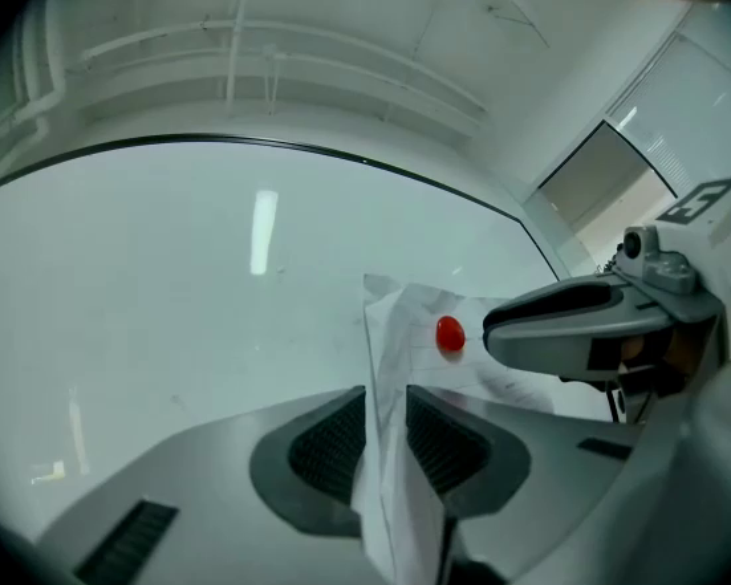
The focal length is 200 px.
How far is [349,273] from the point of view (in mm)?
144

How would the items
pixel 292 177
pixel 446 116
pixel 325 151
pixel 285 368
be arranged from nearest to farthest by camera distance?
1. pixel 285 368
2. pixel 292 177
3. pixel 325 151
4. pixel 446 116

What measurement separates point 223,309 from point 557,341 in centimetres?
16.7

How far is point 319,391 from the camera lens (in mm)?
99

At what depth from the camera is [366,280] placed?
0.482 feet

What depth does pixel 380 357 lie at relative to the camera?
0.401 ft

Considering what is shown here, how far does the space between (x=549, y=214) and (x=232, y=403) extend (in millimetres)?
1805

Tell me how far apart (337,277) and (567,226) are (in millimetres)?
2018

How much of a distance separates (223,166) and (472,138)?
265.2 centimetres

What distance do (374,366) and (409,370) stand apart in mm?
26

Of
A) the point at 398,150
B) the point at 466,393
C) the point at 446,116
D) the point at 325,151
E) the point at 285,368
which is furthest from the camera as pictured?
the point at 446,116

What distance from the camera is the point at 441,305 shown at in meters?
0.168

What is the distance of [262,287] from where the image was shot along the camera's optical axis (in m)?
0.113

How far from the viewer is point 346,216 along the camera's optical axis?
0.172 metres

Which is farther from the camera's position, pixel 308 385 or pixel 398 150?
pixel 398 150

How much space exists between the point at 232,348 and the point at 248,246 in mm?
66

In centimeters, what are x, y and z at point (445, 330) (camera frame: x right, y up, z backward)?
(6.3, -3.1, -15.1)

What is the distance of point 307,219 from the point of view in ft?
0.498

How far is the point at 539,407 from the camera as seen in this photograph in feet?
0.517

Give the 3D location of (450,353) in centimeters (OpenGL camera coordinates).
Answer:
(6.7, -4.9, -14.8)

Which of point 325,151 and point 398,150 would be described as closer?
point 325,151

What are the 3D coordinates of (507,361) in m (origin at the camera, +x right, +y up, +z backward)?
(0.075, -0.038, -0.089)

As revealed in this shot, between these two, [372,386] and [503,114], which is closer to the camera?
[372,386]
